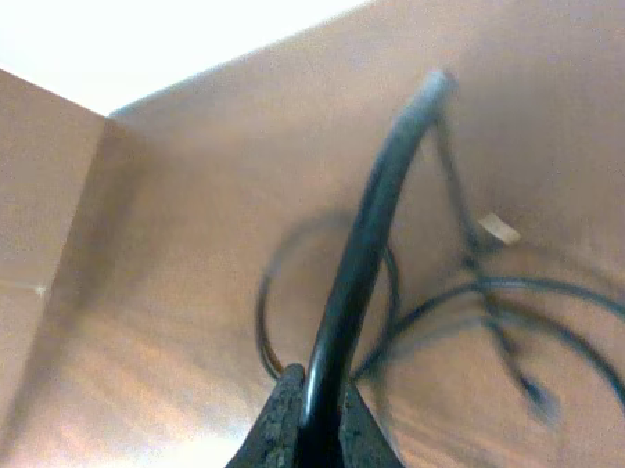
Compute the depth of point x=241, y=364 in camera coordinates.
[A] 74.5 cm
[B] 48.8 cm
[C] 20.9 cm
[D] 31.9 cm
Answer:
B
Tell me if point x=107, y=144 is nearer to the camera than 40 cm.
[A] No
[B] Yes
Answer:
A
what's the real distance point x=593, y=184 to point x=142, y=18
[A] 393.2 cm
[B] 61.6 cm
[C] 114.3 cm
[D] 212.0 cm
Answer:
B
